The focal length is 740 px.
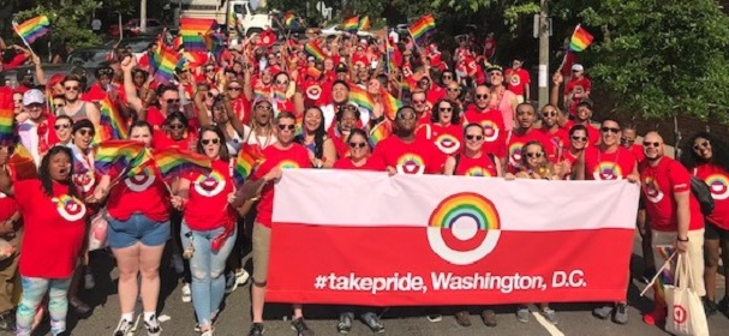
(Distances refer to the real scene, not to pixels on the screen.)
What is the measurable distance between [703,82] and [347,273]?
18.1 ft

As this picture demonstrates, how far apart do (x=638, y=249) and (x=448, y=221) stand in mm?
3574

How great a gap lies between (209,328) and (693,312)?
3.54 meters

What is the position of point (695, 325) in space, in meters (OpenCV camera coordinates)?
(2.40, 1.14, 5.36)

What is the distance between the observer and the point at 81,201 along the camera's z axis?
5.10 metres

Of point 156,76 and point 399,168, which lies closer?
point 399,168

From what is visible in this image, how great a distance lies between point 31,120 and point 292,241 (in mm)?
2722

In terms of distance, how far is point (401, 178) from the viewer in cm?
568

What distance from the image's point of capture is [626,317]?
5.99m

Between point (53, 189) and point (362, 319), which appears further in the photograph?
point (362, 319)

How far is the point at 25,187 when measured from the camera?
4.91 meters

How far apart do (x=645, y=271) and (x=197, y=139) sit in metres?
4.10

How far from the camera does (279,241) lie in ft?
18.2

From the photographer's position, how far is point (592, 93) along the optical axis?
17.6 m

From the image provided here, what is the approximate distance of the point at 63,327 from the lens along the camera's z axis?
208 inches

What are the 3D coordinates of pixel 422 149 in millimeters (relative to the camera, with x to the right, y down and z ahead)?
(478, -155, 6135)

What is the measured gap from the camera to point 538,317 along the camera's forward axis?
6.06 m

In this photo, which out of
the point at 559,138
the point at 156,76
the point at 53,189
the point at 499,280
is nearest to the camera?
the point at 53,189

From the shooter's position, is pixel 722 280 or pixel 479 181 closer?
pixel 479 181

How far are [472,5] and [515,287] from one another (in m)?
16.5

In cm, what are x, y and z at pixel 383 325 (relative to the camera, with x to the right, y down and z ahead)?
(15, 125, 586)

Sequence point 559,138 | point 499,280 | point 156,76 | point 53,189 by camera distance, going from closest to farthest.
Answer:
point 53,189 < point 499,280 < point 559,138 < point 156,76

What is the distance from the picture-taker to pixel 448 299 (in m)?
5.79
